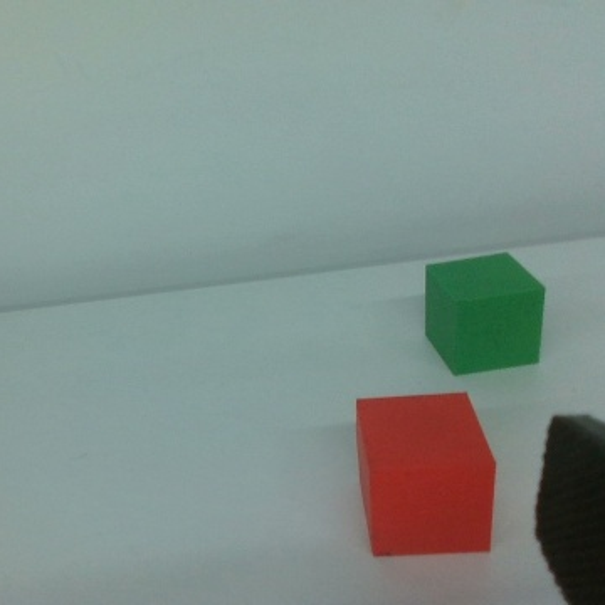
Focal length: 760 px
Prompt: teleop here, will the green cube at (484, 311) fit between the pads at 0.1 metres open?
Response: yes

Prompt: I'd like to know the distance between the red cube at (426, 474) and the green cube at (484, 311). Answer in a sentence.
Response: They're about 0.151 metres apart.

